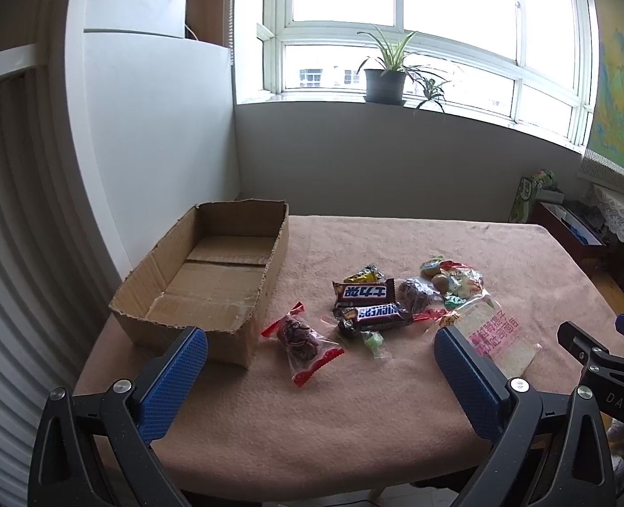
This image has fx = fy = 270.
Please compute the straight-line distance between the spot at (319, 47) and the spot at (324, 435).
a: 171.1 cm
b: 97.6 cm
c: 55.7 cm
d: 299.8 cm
a: 171.1 cm
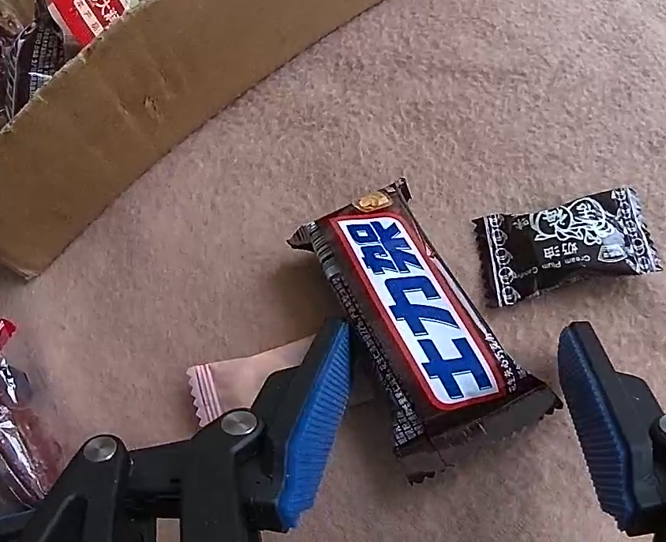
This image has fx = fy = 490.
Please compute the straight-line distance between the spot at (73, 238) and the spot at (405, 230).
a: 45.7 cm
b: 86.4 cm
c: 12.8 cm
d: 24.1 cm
c: 12.8 cm
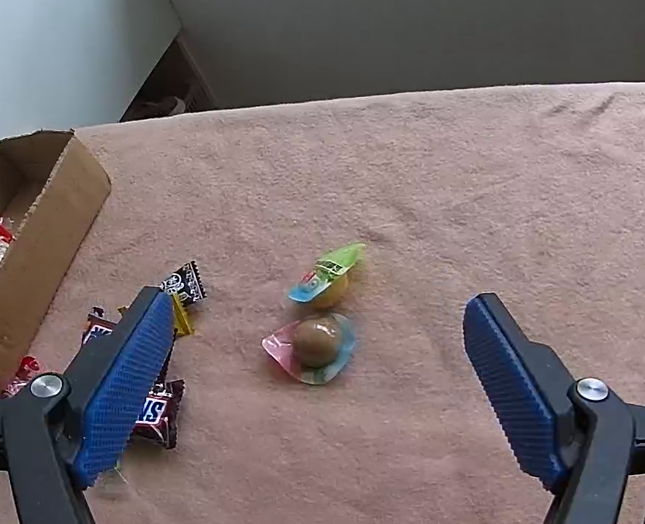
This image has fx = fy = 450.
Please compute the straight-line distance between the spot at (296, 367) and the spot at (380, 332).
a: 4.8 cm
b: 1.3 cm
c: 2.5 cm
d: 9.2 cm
a: 4.8 cm
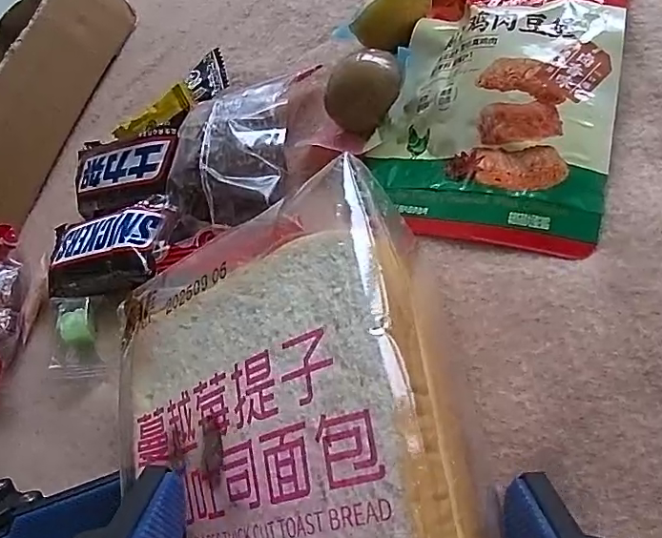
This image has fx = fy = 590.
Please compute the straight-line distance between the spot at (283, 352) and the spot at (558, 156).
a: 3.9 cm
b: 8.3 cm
b: 8.3 cm
